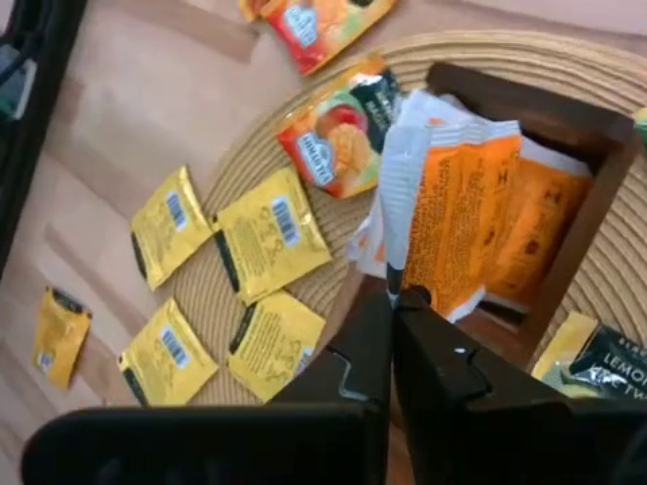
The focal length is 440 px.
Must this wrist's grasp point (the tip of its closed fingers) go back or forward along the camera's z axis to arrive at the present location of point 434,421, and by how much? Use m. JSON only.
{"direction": "back", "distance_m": 0.040}

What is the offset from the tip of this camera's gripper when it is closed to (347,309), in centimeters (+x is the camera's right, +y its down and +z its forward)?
(-0.8, 1.1, 8.1)

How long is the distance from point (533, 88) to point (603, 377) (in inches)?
4.80

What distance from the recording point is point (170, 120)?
1.070 ft

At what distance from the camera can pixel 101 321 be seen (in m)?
0.36

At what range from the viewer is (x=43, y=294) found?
16.09 inches

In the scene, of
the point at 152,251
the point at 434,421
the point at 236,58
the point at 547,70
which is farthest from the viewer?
the point at 152,251

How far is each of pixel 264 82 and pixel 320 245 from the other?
0.11m

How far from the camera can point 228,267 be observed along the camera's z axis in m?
0.28

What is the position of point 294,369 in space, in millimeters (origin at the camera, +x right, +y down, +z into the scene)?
(-16, 72, 253)

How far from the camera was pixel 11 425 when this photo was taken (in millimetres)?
432

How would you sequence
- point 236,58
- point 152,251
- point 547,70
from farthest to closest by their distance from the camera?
point 152,251
point 236,58
point 547,70

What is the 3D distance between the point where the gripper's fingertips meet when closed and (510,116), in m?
0.08

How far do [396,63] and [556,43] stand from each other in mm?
78

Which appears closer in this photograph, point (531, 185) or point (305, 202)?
point (531, 185)

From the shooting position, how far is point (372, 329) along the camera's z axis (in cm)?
8.2

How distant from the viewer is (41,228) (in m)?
0.41

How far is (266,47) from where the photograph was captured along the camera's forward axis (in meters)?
0.28

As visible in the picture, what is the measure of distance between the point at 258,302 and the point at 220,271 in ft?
0.13

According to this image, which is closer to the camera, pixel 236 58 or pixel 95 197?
pixel 236 58

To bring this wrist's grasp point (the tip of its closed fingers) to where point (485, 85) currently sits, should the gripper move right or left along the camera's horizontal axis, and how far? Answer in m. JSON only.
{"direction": "right", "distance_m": 0.037}

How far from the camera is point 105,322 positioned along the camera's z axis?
14.21 inches

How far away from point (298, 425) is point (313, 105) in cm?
23.2

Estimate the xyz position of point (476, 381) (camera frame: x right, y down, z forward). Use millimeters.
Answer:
(22, 20, 61)

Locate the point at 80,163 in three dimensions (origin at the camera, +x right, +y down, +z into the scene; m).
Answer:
(-0.205, -0.067, 0.385)

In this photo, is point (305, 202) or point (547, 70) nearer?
point (547, 70)

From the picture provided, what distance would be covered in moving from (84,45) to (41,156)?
11.0 cm
